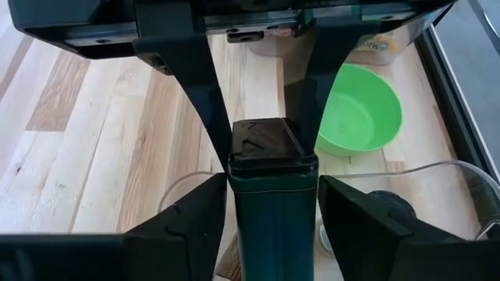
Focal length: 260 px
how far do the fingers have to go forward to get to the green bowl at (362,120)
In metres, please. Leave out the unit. 0.224
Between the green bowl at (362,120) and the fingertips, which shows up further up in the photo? the green bowl at (362,120)
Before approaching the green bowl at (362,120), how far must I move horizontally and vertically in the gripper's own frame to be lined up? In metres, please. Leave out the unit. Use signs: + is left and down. -0.135, 0.034
